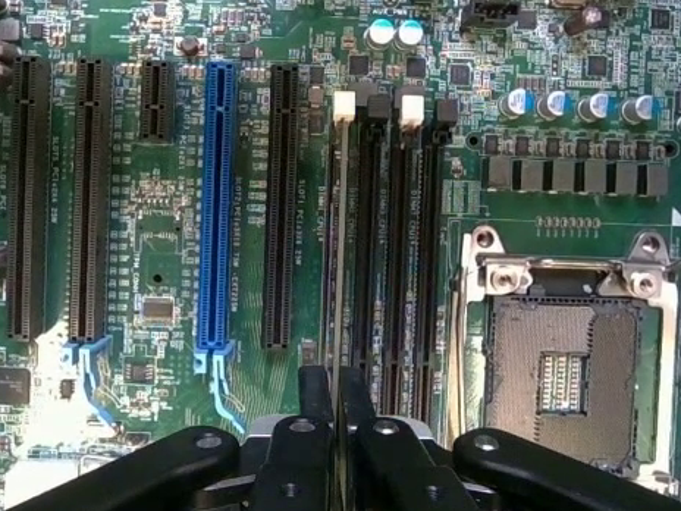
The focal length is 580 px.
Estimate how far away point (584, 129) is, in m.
0.19
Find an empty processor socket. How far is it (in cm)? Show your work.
Pixel: (570, 357)
Edge pixels: (488, 375), (633, 383)
Size in pixels = √((633 − 488)² + (383 − 375)²) = 145 px
True size ≈ 4.9 cm
Distance = focal length × true size / size in pixels = 580 × 4.9 / 145 = 19.6 cm
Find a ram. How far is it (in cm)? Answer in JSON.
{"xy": [332, 276], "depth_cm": 19.1}
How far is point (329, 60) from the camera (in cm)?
19.1
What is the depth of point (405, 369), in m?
0.19
